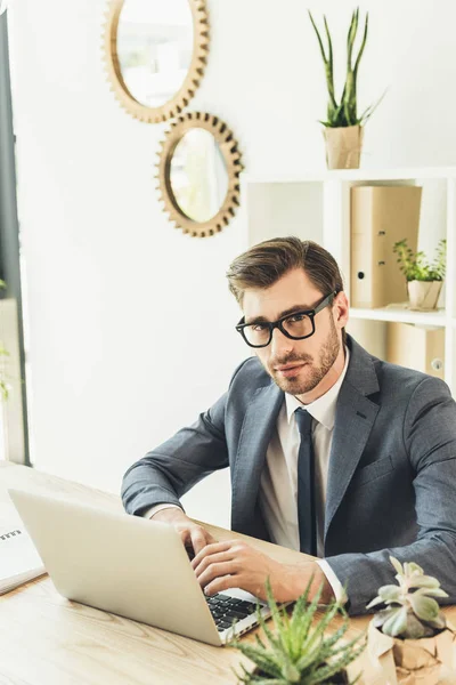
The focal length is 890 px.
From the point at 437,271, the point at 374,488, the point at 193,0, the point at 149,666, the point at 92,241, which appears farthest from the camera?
the point at 92,241

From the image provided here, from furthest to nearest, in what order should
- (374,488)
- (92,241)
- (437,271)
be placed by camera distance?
(92,241) → (437,271) → (374,488)

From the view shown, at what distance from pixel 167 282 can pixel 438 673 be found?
8.38ft

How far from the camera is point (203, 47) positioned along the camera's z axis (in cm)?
326

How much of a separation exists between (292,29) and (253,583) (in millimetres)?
2127

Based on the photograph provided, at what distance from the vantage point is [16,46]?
4074 mm

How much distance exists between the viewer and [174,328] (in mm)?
3615

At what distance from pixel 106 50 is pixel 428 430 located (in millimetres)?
2451

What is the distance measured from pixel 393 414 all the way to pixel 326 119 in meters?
1.46

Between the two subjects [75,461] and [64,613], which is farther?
[75,461]

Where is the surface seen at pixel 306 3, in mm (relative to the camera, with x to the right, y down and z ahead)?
(262, -1132, 2973)

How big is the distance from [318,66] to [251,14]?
0.35m

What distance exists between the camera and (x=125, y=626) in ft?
4.93

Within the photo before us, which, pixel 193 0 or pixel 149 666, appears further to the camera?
pixel 193 0

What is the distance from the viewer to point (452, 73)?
2.66 m

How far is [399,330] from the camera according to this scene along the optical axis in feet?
8.63

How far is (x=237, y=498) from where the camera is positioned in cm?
201

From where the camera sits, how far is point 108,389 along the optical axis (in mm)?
3973

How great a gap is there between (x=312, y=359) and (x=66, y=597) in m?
0.68

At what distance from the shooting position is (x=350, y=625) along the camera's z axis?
4.79ft

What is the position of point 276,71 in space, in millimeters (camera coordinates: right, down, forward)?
(169, -946, 3100)

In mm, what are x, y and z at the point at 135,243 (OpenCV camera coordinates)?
(-388, -412, 3711)
